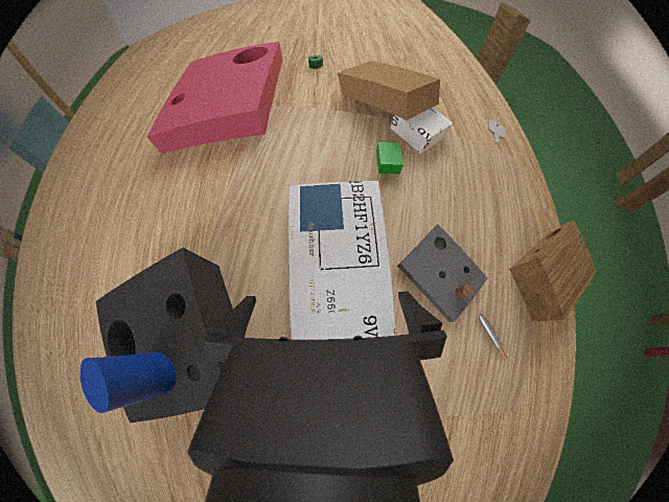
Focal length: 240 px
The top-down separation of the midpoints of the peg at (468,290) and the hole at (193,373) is 20.7 cm.
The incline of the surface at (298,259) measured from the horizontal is 0°.
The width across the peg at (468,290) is 1.0 cm.
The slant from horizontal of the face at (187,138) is 90°.
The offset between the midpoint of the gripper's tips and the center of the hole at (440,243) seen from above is 10.9 cm.
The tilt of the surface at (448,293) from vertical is 90°.
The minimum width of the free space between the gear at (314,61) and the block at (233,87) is 4.3 cm.
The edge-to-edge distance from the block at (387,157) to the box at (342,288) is 2.3 cm.
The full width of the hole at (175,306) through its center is 1.8 cm.
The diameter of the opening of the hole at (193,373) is 1.1 cm.
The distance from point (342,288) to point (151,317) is 14.6 cm.
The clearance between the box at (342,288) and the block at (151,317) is 3.4 cm.
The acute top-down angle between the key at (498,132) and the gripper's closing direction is 61°.
